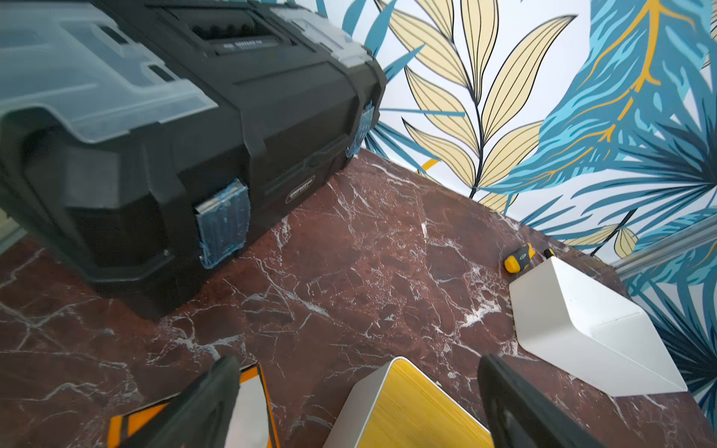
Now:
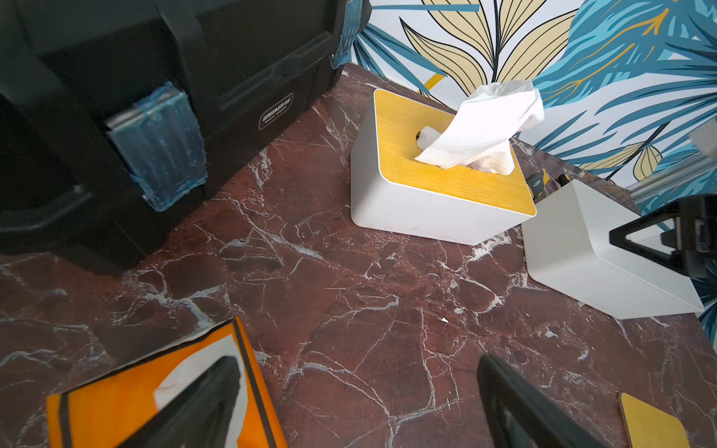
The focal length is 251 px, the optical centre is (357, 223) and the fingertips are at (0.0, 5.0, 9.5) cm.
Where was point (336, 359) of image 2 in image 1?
[335, 414]
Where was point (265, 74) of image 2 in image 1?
[299, 167]
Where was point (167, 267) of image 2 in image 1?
[197, 315]
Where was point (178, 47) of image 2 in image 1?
[250, 160]
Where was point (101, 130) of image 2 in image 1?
[193, 213]
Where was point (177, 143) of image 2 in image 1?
[234, 219]
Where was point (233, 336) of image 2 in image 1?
[259, 378]
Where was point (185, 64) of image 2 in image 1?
[251, 169]
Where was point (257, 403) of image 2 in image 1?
[272, 443]
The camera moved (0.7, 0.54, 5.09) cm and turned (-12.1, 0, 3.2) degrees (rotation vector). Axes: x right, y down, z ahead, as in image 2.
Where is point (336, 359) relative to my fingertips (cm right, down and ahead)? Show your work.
Same point in image 1: (335, 414)
Lens distortion: small, but non-square pixels can throw off triangulation
Depth by eye ~ 24.2 cm
Right of the camera ~ -2.1 cm
Down from the camera ~ 12.3 cm
From the fingertips = (right, down, depth) - fingertips = (-2.1, 12.3, 24.2) - (0.0, 5.0, 9.5) = (-2.1, 7.3, 14.7) cm
Between the fingers? no
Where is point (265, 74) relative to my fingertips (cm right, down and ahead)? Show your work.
Same point in image 1: (299, 167)
Lens distortion: small, but non-square pixels can throw off triangulation
Depth by eye ~ 21.1 cm
Right of the camera ~ -7.7 cm
Down from the camera ~ -11.7 cm
From the fingertips = (right, down, depth) - fingertips = (-7.7, -11.7, 21.1) - (0.0, 5.0, 9.5) = (-7.7, -16.7, 11.6) cm
Between the fingers? no
